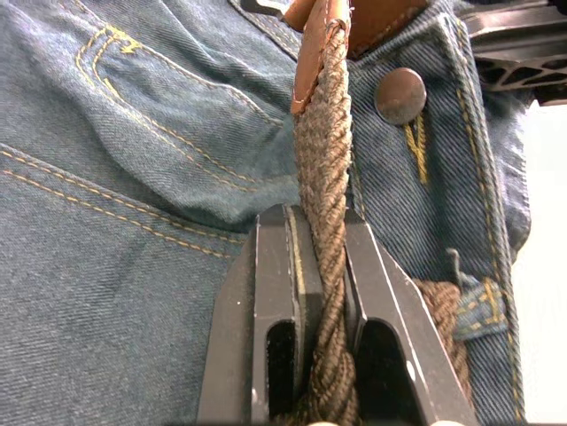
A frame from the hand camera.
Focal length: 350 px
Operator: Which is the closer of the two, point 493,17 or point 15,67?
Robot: point 493,17
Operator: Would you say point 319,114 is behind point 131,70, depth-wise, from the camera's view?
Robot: no
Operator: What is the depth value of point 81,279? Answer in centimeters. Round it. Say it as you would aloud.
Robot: eleven centimetres
